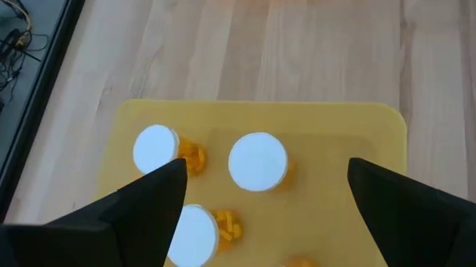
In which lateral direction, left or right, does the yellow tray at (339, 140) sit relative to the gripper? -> Right.
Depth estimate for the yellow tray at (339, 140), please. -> 24.1 centimetres.
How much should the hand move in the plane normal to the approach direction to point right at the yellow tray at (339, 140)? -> Right: 7.7 centimetres, then down: 4.0 centimetres.
